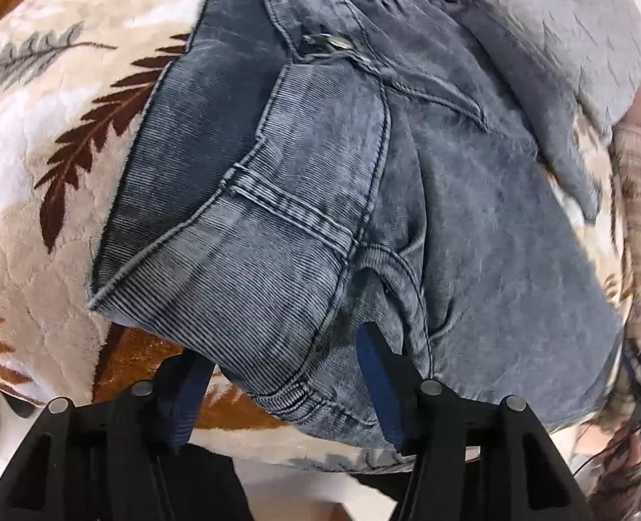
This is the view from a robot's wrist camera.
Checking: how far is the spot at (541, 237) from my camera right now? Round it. 21 cm
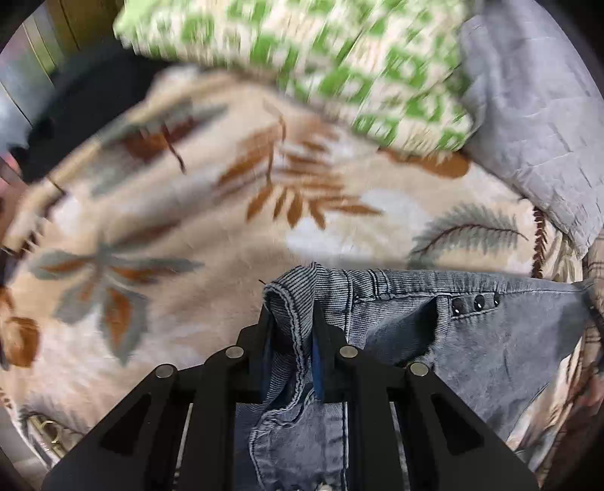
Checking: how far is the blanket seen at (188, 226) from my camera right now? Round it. 16 cm
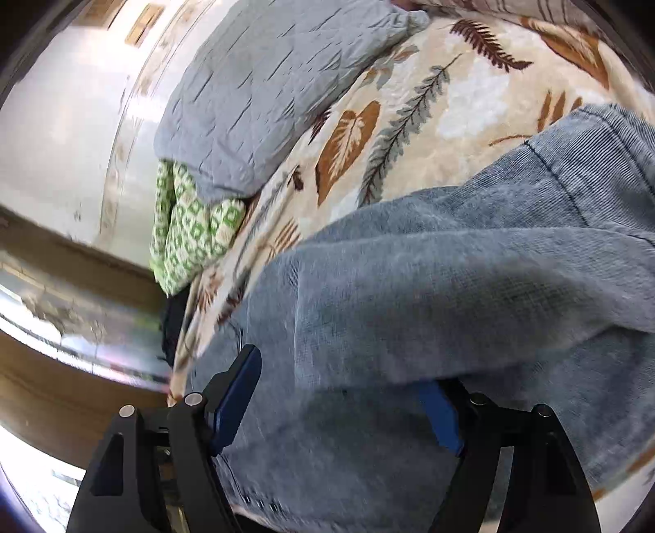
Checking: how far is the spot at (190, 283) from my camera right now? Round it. 70 cm
